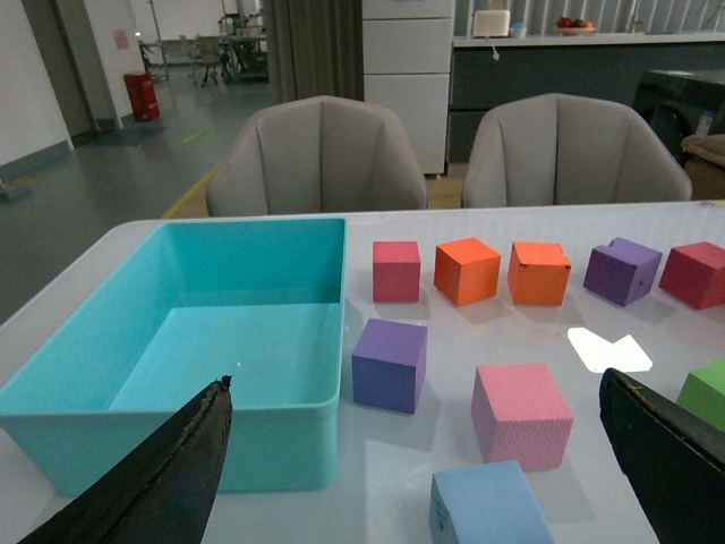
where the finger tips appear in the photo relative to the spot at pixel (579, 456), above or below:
Above
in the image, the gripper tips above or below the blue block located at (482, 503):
Above
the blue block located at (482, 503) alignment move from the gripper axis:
Right: 2.5 inches; down: 7.3 inches
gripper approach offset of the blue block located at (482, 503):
3.6 inches
